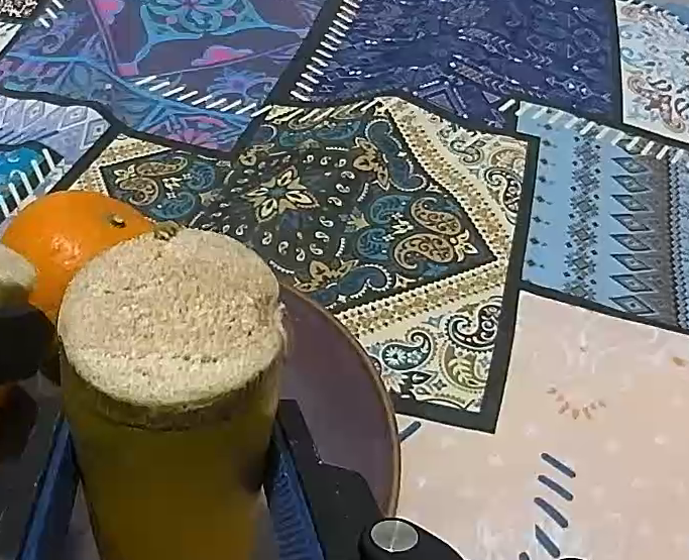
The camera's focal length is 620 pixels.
Input: Say the depth of the point at (554,301). I need it in meters. Answer in JSON.
Output: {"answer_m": 0.267}
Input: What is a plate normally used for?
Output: A plate is normally used for holding or serving food.
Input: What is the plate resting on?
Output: The plate is on a patchwork-patterned cloth.
Input: What is the distance between the camera and the point @ (636,406), in meters? Answer in JSON.
Output: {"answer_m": 0.223}
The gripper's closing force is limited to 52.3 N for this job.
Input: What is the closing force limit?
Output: 52.3 N
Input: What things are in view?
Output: An orange, a yellowish cylinder with a rough tan top, a plate, a patterned cloth and parts of a gripper are in view.
Input: For this image, determine the depth of the plate @ (343,406). I need it in meters. Answer in JSON.
Output: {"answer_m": 0.206}
Input: camera to the point at (319,387) distance pls
I need it in meters. Answer in JSON.
Output: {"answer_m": 0.213}
